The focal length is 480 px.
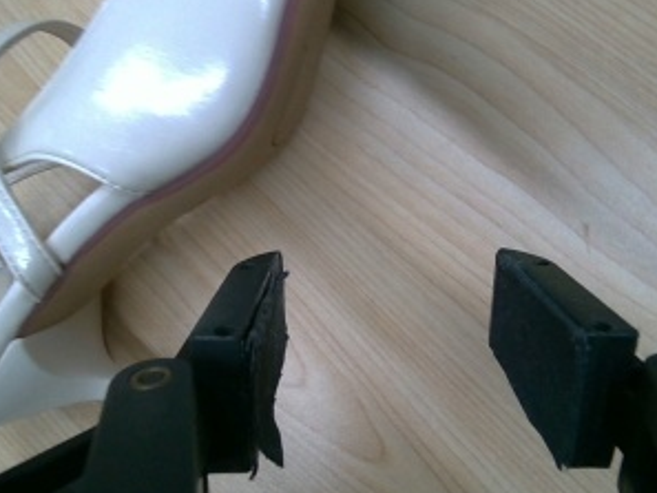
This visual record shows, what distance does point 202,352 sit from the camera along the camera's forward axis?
0.231 ft

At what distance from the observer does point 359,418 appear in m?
0.162

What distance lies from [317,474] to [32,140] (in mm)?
130

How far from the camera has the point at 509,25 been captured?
0.170m

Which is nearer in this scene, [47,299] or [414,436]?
[47,299]

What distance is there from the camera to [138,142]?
0.370 ft

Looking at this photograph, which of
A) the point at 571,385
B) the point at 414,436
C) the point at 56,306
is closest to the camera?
the point at 571,385

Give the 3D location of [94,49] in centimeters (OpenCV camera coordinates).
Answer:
(-5.4, -4.5, 11.3)

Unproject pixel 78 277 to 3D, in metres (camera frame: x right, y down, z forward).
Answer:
(-0.067, 0.008, 0.132)

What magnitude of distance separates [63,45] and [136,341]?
121 mm

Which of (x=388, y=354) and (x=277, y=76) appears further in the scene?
(x=388, y=354)

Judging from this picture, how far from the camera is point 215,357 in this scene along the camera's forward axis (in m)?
0.070

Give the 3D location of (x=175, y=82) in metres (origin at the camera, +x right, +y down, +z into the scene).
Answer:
(-0.034, -0.037, 0.110)

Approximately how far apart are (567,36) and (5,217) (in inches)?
7.16

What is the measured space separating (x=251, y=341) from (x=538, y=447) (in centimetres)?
12.4

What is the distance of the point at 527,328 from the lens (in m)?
0.085

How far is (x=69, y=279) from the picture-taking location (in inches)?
5.09

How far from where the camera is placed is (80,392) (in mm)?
150

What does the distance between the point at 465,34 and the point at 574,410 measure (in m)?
0.144

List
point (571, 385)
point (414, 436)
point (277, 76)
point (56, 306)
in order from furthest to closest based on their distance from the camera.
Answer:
1. point (414, 436)
2. point (56, 306)
3. point (277, 76)
4. point (571, 385)

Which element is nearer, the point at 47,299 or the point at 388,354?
the point at 47,299

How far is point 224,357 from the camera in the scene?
0.070 metres

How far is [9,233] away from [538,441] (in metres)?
0.164
